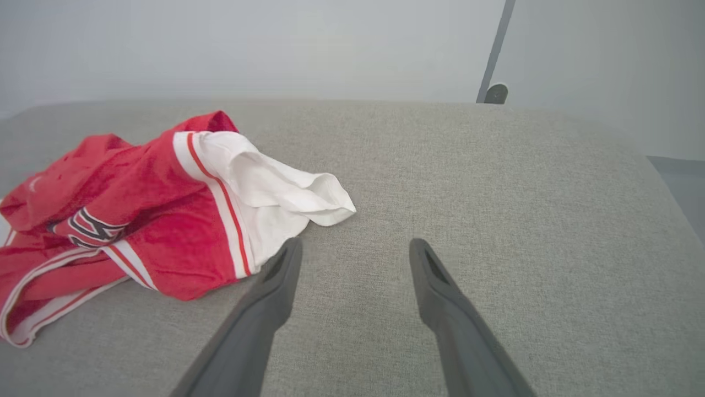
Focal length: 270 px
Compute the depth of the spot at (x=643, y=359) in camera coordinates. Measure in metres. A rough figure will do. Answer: 0.18 metres
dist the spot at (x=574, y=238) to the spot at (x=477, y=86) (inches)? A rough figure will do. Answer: 16 inches
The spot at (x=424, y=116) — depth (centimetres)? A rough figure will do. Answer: 36 centimetres
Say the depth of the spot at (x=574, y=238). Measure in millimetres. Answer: 239 millimetres
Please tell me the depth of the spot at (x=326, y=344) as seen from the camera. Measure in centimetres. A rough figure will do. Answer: 20 centimetres
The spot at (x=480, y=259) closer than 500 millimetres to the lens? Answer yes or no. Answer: Yes
